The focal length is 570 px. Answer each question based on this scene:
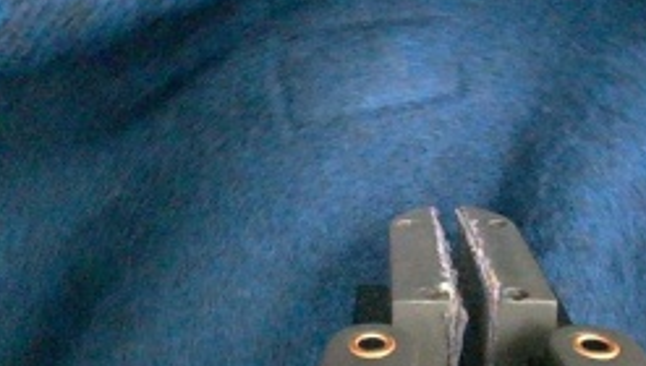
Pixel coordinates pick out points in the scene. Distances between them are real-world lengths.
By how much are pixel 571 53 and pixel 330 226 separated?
7.0 cm

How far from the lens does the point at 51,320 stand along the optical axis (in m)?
0.11

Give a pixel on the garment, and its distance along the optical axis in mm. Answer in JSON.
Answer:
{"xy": [236, 168], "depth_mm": 119}

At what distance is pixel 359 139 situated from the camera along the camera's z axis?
0.392 feet

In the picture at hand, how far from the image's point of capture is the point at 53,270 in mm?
116

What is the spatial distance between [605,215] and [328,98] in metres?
0.06

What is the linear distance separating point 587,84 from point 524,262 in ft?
0.20

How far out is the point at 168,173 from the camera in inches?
4.77

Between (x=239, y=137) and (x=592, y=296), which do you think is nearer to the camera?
(x=592, y=296)

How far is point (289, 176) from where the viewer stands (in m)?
0.12

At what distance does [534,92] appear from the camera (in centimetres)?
12.6

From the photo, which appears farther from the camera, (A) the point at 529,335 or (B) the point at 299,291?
(B) the point at 299,291

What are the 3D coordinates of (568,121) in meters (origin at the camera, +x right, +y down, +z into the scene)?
(0.053, -0.013, 0.119)

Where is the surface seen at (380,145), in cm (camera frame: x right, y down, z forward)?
(1.2, -0.8, 11.9)

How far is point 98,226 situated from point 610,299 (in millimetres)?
100

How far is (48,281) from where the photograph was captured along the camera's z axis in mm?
116

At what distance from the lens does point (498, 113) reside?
125 millimetres

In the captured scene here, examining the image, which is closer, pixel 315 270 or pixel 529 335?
pixel 529 335
